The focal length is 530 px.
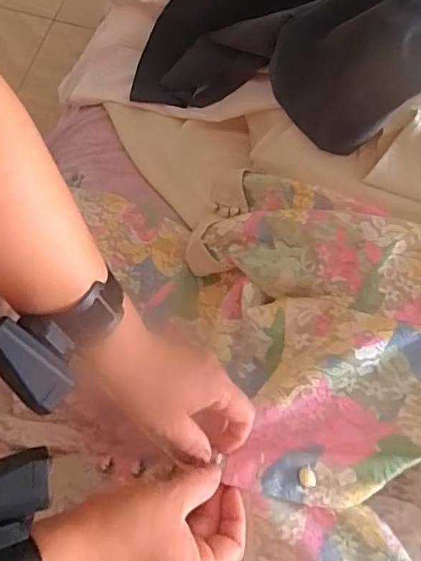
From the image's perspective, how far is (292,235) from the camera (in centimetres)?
54.3

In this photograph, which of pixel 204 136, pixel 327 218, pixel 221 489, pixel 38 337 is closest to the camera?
pixel 38 337

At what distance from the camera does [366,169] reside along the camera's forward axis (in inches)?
19.95

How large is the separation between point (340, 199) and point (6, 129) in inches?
13.14

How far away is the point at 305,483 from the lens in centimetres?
47.5

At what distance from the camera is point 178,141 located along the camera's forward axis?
0.668 m

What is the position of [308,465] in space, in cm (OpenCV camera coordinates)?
(8.1, 14.0, 47.7)

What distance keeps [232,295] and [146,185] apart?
0.632 ft

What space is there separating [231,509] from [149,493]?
0.262 ft

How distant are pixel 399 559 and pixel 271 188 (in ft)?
1.109

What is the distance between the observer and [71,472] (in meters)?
0.583

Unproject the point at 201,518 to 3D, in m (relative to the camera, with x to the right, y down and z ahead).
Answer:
(-0.006, 0.171, 0.461)

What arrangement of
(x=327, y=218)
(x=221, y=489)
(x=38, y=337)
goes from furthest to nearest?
(x=327, y=218)
(x=221, y=489)
(x=38, y=337)

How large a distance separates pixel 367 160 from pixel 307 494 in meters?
0.294

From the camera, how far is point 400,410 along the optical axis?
499mm

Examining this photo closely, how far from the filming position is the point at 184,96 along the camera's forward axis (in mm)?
671

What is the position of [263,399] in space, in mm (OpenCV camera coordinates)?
(48, 96, 510)

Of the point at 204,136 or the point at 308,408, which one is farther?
the point at 204,136

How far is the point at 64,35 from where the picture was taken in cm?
124.9

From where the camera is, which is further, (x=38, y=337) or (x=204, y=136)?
(x=204, y=136)

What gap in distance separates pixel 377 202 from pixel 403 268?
67mm

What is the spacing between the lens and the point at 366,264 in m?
0.510

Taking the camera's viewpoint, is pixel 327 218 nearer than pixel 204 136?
Yes
